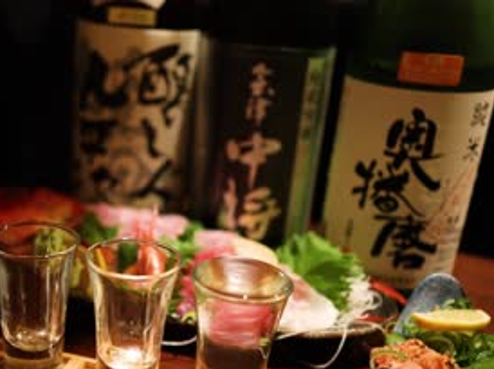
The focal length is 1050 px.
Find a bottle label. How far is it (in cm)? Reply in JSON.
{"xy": [404, 177], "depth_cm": 72.6}
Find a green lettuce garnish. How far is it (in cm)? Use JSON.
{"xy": [321, 265], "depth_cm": 71.2}
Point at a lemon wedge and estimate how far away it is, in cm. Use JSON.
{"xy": [453, 319], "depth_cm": 64.4}
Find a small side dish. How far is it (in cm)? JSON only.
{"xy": [449, 360], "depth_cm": 61.8}
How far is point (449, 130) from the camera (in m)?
0.707
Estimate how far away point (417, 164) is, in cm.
72.0
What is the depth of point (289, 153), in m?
0.772
